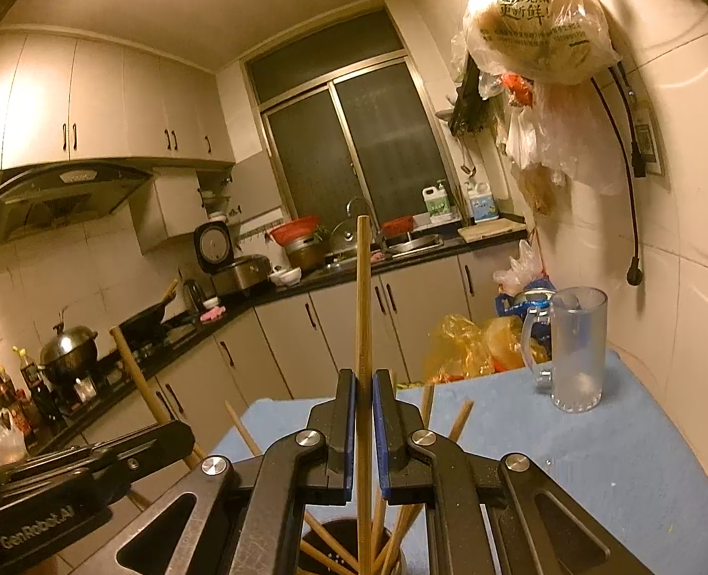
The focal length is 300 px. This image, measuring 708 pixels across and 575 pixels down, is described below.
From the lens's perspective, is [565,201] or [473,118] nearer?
[565,201]

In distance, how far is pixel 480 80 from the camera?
0.647m

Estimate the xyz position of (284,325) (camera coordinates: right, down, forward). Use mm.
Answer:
(-376, 200, 1597)

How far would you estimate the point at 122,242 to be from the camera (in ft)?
4.412

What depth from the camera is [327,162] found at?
1.932m

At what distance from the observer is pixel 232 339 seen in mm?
1394

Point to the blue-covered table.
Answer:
(612, 476)

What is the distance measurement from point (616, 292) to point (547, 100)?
1.473ft

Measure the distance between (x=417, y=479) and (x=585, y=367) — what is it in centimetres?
35.2

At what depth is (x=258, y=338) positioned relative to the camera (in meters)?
1.591

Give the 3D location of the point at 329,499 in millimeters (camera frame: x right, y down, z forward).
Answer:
(-7, 55, 65)

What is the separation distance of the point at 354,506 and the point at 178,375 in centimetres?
101.9

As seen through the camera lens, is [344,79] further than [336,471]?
Yes

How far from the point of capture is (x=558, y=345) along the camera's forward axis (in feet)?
1.016

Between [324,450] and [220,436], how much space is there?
134.1cm

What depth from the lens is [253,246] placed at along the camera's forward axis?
2.104m

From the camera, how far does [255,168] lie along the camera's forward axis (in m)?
1.943

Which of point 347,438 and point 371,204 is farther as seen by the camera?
point 371,204

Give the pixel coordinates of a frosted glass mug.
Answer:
[575, 348]
